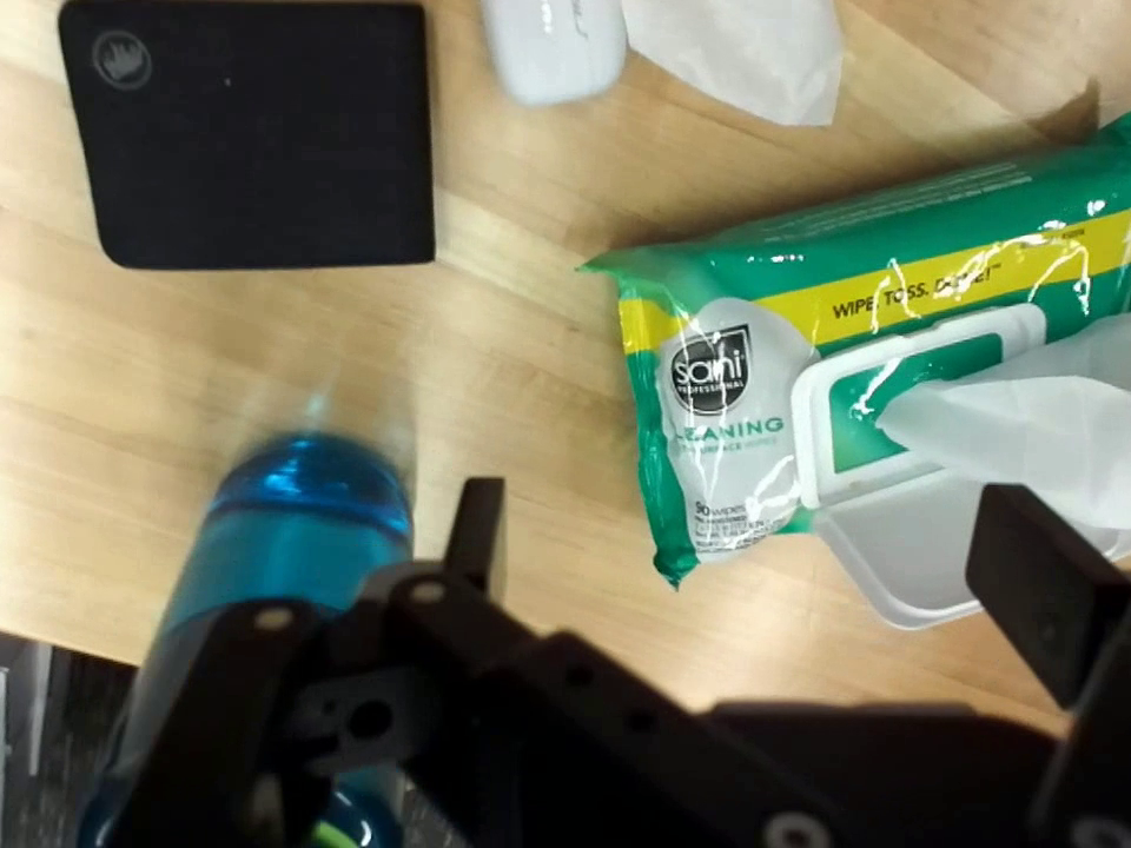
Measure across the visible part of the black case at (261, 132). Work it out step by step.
True size ≈ 11.7 cm
Edge pixels: (82, 135), (431, 130)
Apparent size = √((431 − 82)² + (135 − 130)²) = 349 px
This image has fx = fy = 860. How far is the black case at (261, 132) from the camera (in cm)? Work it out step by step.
Distance = focal length × true size / apparent size = 860 × 11.7 / 349 = 28.8 cm
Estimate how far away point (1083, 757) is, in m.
0.078
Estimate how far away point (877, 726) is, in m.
0.094
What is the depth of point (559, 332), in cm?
37.3
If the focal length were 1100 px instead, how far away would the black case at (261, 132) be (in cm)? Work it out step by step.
Distance = focal length × true size / apparent size = 1100 × 11.7 / 349 = 36.9 cm
